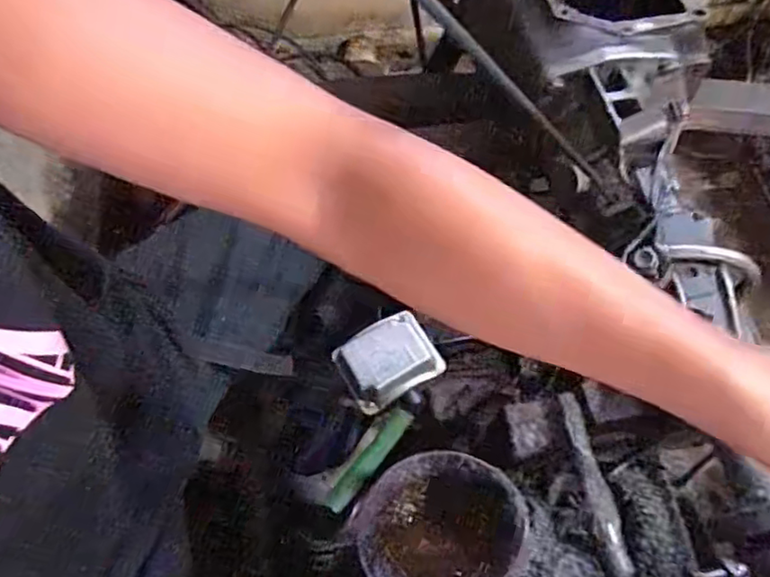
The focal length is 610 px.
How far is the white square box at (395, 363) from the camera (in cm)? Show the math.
Edge pixels: (347, 388), (428, 337)
Physical size ≈ 8.9 cm
Size in pixels = √((428 - 347)² + (388 - 337)²) = 96 px
Depth = focal length × physical size / size in pixels = 610 × 8.9 / 96 = 56.6 cm
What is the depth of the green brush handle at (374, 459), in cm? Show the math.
Edge pixels: (407, 409), (326, 507)
Physical size ≈ 11.6 cm
Size in pixels = √((407 - 326)² + (507 - 409)²) = 127 px
Depth = focal length × physical size / size in pixels = 610 × 11.6 / 127 = 55.7 cm
